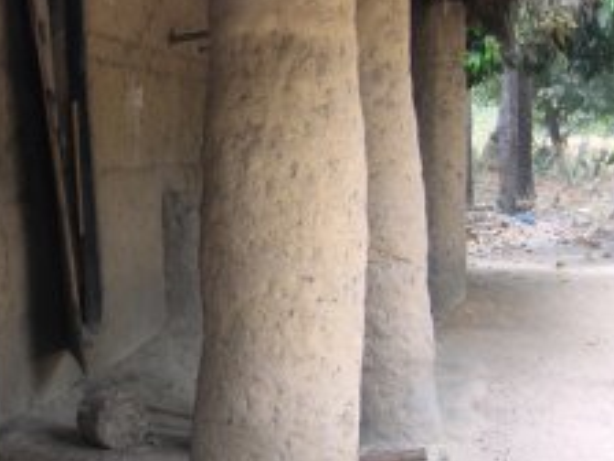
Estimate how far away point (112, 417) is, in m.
5.059
